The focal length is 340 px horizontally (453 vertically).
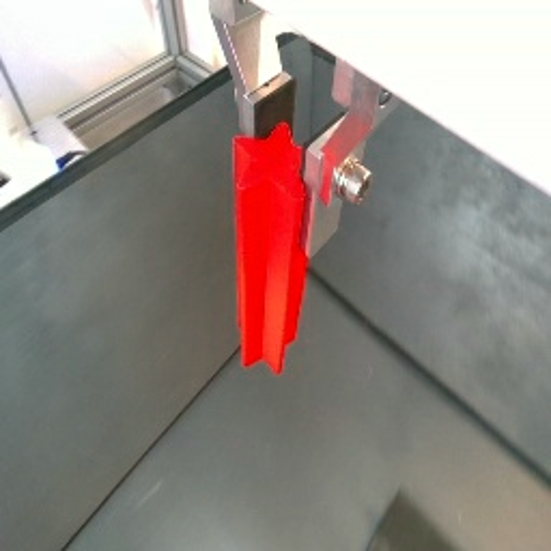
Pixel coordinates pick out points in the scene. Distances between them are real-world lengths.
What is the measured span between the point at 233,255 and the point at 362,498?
0.794 feet

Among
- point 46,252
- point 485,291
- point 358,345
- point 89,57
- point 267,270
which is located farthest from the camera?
point 89,57

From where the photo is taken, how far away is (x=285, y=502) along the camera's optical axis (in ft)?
1.10

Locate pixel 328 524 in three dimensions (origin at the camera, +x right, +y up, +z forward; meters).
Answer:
(0.058, -0.180, 0.326)

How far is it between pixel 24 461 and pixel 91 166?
21.1cm

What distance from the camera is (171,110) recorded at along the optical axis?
37.0 centimetres

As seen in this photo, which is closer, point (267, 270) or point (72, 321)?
point (267, 270)

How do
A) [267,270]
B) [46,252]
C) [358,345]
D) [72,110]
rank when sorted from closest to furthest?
[267,270] → [46,252] → [358,345] → [72,110]

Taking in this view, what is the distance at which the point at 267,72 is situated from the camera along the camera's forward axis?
13.0cm

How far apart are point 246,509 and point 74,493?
16.5 centimetres

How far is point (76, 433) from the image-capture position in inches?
12.55

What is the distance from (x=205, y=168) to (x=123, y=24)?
2.067 feet

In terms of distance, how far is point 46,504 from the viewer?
30.6 centimetres

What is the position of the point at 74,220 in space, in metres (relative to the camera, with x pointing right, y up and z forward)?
(-0.185, 0.041, 0.319)

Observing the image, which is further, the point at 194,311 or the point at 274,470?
the point at 194,311

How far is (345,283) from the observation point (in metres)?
0.44

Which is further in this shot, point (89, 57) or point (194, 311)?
point (89, 57)

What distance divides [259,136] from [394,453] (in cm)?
31.8

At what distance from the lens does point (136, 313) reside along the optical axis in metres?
0.35

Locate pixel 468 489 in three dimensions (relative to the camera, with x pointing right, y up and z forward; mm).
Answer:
(202, -161, 338)

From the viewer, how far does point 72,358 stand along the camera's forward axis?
317mm

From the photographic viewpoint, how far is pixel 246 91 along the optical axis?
0.13 meters

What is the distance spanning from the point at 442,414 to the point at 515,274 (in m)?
0.14
